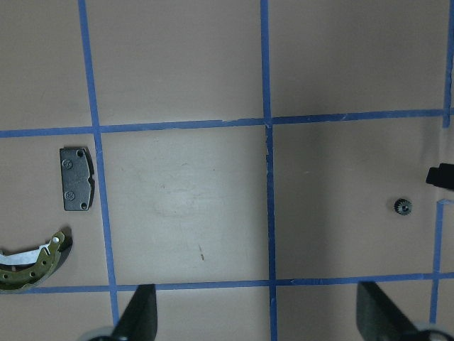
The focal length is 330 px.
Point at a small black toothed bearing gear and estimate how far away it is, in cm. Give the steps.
Location: (402, 206)
Edges: (394, 206), (411, 206)
Size in the image = 411 - 394 = 17 px
True size ~ 2.4 cm
Distance from the camera = focal length * true size / size in the image = 330 * 2.4 / 17 = 46.6 cm
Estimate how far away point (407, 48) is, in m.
0.433
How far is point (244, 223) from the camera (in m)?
0.477
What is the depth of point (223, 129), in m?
0.456
